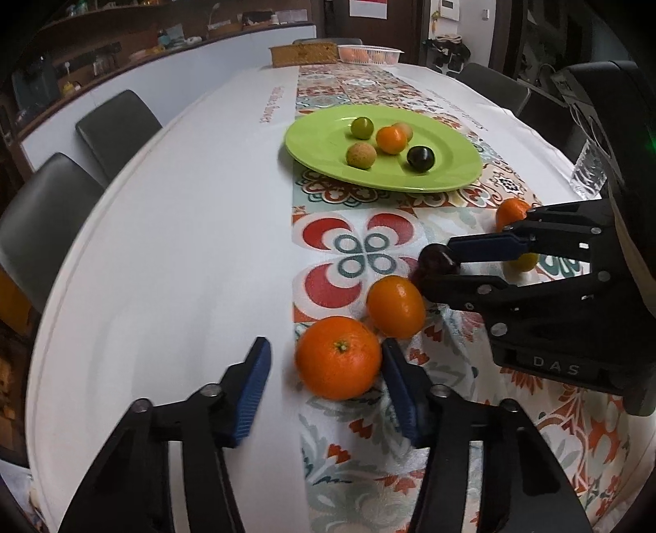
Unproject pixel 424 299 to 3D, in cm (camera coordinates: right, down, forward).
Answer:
(6.2, 1.3, 14.9)

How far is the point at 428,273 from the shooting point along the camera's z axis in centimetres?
14.5

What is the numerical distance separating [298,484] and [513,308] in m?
0.13

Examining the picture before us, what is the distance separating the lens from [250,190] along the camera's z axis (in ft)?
0.72

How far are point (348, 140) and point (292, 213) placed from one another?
13.2 cm

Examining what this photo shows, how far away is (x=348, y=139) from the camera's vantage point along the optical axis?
10.23 inches

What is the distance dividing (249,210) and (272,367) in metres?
0.13

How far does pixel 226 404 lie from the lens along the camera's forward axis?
7.2cm

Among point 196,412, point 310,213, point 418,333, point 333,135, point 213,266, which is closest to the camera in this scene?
point 196,412

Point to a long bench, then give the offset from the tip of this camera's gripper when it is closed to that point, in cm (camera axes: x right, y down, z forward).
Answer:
(185,230), offset (-12.2, -7.7, 6.4)

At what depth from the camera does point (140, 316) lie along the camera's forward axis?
0.15 m

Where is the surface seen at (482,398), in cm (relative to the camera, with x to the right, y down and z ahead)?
(8.9, 6.8, 11.1)

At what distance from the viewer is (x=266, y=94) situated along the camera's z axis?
43.2cm

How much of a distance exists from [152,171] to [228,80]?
0.67 m

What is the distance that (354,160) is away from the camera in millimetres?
209

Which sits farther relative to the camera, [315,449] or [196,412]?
[315,449]

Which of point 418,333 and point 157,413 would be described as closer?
point 157,413

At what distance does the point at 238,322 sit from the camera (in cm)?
14.5
